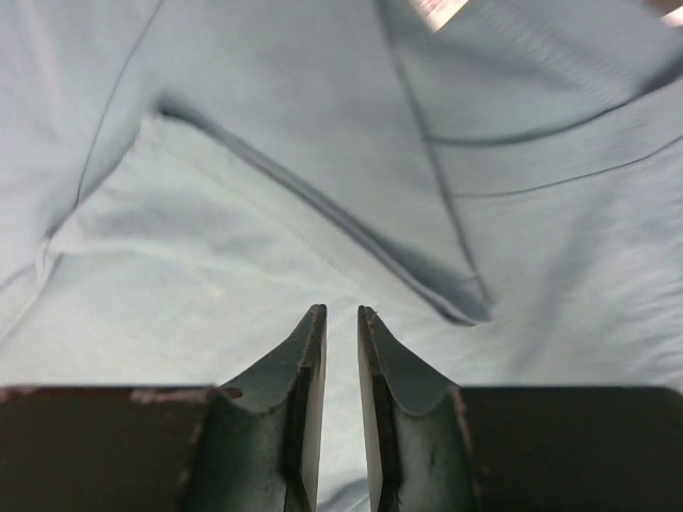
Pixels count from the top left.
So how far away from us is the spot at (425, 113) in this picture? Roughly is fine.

around 17 cm

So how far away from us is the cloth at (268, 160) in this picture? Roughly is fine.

around 19 cm

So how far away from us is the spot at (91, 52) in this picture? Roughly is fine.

around 18 cm

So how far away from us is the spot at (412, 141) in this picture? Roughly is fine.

around 17 cm

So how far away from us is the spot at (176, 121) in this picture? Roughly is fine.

around 18 cm

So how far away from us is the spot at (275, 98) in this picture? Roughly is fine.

around 18 cm

